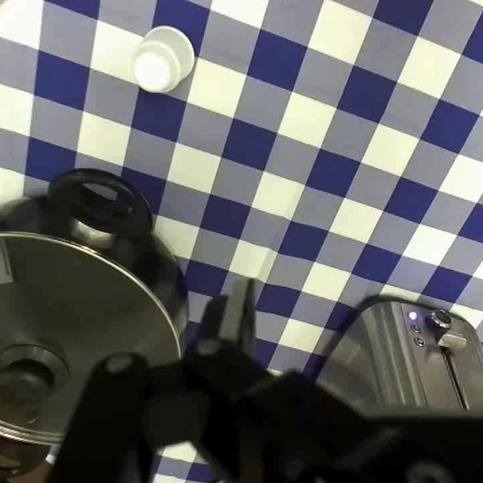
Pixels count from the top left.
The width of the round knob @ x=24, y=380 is 0.046 metres.
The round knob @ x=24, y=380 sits 0.416 metres from the camera.
